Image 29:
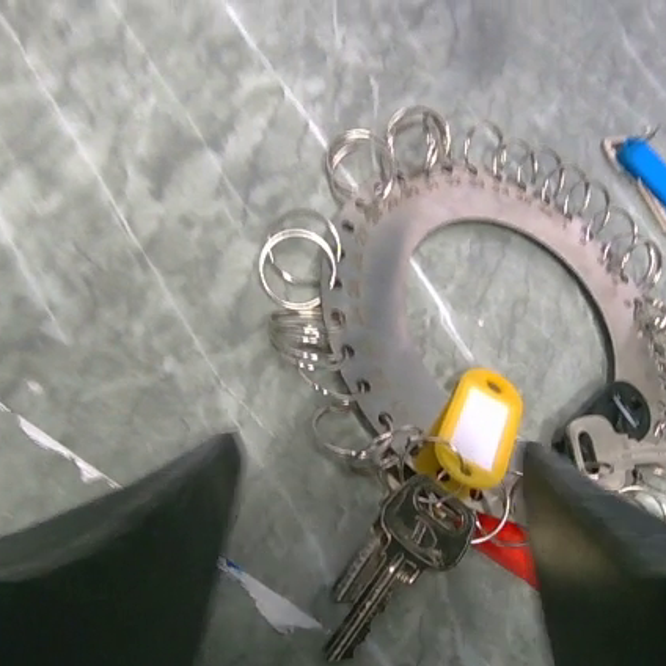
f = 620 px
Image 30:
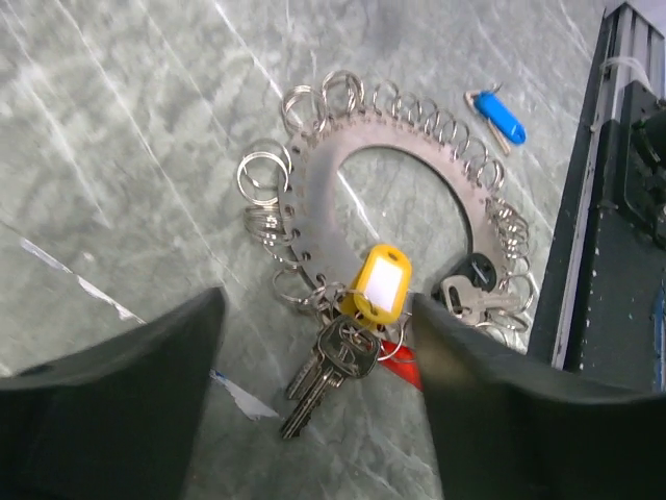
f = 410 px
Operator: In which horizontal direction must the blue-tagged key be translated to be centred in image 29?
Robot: left
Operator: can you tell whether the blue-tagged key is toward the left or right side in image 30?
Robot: right
